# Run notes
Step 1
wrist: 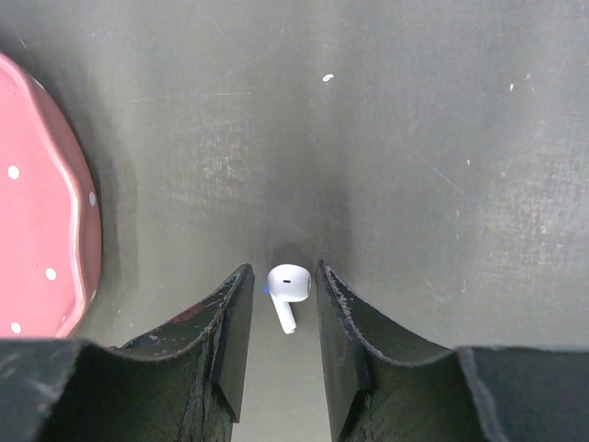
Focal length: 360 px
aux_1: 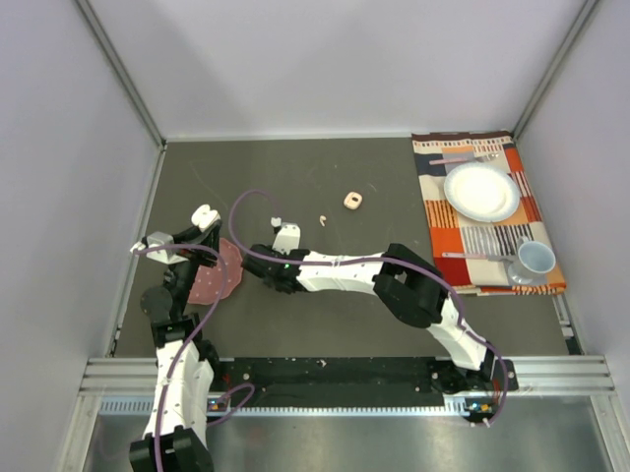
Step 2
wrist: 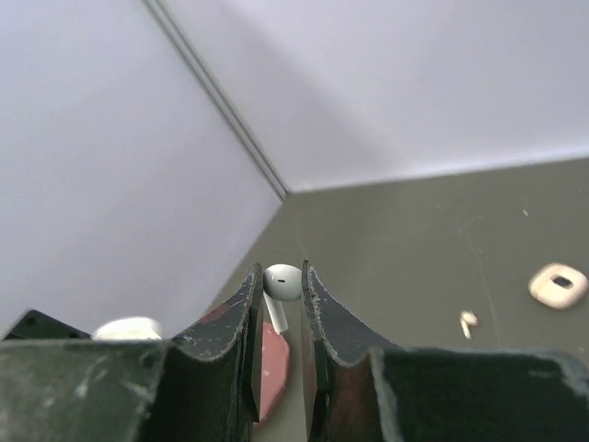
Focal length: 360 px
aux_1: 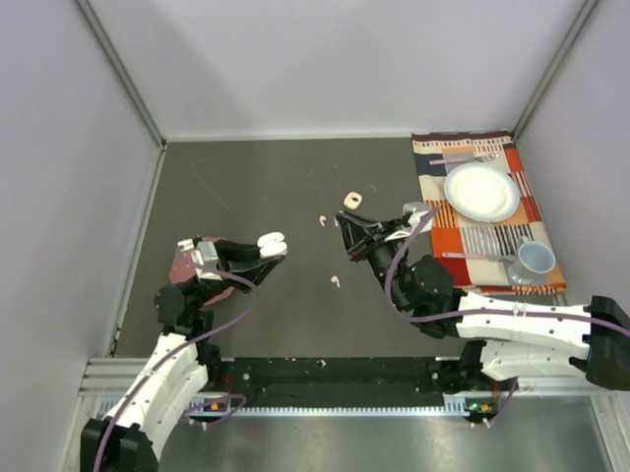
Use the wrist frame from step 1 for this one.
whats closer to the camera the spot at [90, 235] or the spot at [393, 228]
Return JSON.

{"result": "spot at [393, 228]"}

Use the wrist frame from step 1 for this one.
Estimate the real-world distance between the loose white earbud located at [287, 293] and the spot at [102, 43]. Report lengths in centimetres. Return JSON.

{"result_cm": 13.5}

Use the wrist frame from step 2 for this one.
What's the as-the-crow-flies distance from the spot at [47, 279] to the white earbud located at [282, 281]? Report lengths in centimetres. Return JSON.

{"result_cm": 61.5}

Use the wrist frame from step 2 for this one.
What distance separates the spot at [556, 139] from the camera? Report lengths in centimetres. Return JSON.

{"result_cm": 57.6}

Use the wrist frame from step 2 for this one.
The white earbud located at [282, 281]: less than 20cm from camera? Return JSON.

{"result": true}

